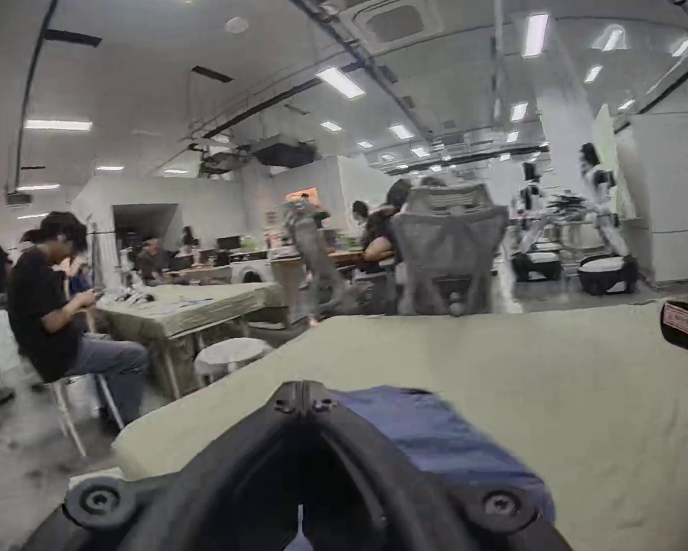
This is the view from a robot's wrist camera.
farther from camera: the spot at <132, 181> or the spot at <532, 244>? Tell me briefly.
Answer:
The spot at <132, 181>, by depth.
Let me know the depth of the spot at <94, 261>. No need to be exact. Answer in a sentence.
Answer:
The spot at <94, 261> sits about 4.2 m away.
What's nearer the camera in this picture, the spot at <265, 86> or the spot at <235, 318>? Tell me briefly.
Answer:
the spot at <235, 318>
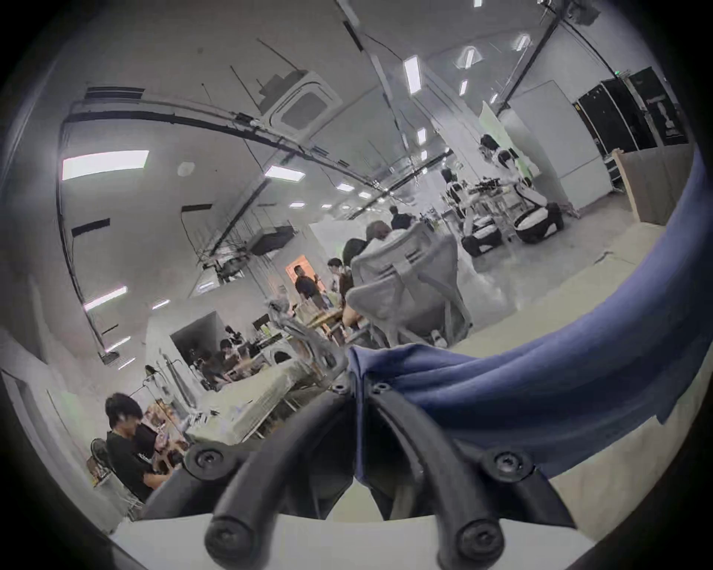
farther from camera: the spot at <215, 170> or the spot at <389, 290>? Tell me briefly.
Answer:
The spot at <215, 170>, by depth.
Let me know the depth of the spot at <387, 155>. No need to be exact. Answer in a sentence.
Answer:
The spot at <387, 155> sits about 6.6 m away.
What's nearer the camera in this picture, the spot at <292, 261> or the spot at <527, 229>? Tell me briefly.
Answer:
the spot at <527, 229>
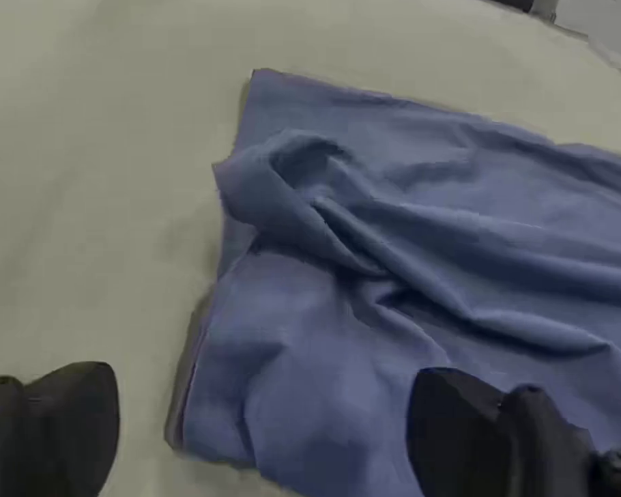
farther from camera: the spot at <39, 300> or the spot at <31, 154>? Tell me briefly.
Answer:
The spot at <31, 154>, by depth.
Let me know the depth of the spot at <410, 183>. No need to be exact. Answer in a sentence.
Answer:
The spot at <410, 183> sits about 0.2 m away.
What's nearer the camera in this picture, the spot at <207, 183> or the spot at <289, 215>? Tell me briefly.
Answer:
the spot at <289, 215>
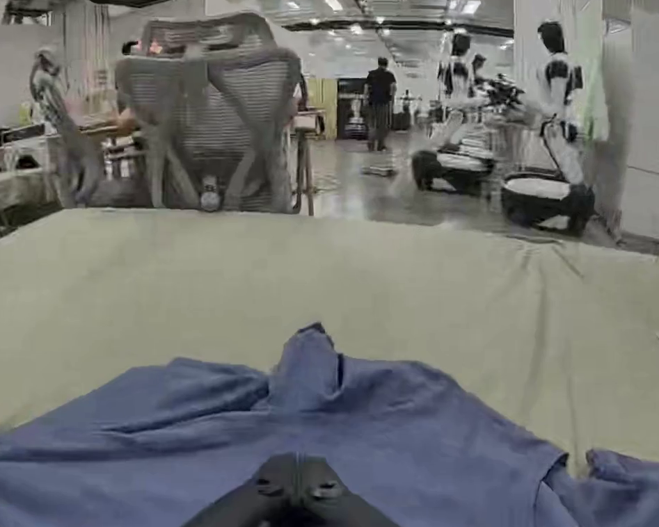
farther from camera: the spot at <143, 397> or the spot at <438, 147>? Tell me briefly.
Answer:
The spot at <438, 147>, by depth.
Let me know the depth of the spot at <258, 197>. No need to be exact. Answer in a sentence.
Answer:
The spot at <258, 197> sits about 1.2 m away.
What's nearer the camera in this picture, the spot at <541, 179> or the spot at <186, 20>? Tell me briefly.
Answer:
the spot at <186, 20>
